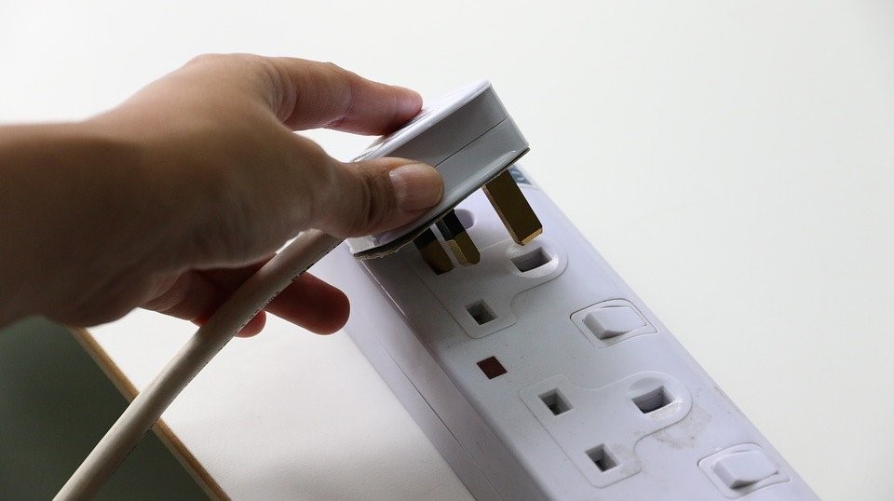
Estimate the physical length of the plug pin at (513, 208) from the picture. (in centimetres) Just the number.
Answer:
2.2
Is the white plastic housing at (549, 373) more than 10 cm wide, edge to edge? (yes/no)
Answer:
No.
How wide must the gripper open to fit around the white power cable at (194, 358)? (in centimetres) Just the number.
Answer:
0.8
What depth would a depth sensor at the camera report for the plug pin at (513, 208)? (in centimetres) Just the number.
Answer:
52.7
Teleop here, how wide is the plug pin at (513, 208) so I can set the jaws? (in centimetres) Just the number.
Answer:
0.9
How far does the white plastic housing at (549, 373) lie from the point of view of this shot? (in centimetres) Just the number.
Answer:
50.5
